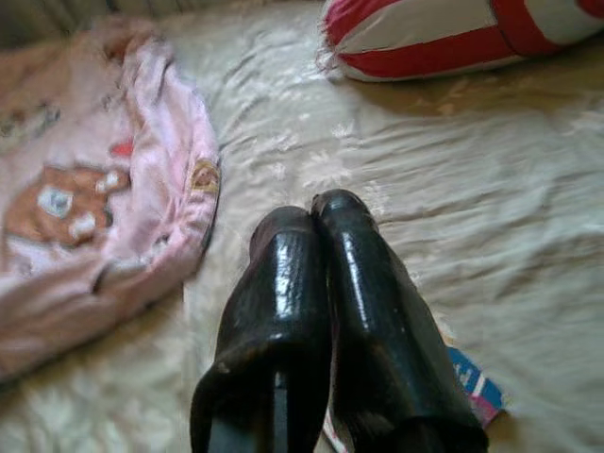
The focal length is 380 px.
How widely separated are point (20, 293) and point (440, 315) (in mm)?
457

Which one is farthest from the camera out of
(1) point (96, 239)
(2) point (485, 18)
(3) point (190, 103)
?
(3) point (190, 103)

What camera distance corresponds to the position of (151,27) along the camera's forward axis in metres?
1.05

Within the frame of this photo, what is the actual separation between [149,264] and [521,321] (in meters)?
0.42

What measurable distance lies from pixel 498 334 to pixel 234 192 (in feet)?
1.33

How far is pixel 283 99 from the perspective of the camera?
769 millimetres

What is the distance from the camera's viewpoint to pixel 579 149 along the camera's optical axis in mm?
548

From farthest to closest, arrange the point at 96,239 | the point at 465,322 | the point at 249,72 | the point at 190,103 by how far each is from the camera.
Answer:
1. the point at 249,72
2. the point at 190,103
3. the point at 96,239
4. the point at 465,322

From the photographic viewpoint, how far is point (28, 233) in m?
0.54

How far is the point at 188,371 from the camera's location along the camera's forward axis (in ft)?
1.31

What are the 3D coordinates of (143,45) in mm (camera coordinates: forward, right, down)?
(906, -373, -431)

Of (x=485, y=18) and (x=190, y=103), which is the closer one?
(x=485, y=18)

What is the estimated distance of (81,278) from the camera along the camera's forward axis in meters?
0.43

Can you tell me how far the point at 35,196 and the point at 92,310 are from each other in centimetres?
30.2

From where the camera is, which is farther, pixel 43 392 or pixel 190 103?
pixel 190 103

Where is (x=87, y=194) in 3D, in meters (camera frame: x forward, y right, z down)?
(0.610, -0.343, -0.047)

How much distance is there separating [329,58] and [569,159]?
1.673ft

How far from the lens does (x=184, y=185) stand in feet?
1.91

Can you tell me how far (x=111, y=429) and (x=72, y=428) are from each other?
0.139ft

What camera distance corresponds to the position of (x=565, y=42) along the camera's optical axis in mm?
673

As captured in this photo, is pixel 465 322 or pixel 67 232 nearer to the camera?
pixel 465 322

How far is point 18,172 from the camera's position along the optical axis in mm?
674

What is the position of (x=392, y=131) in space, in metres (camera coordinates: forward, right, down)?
(0.647, 0.162, -0.159)
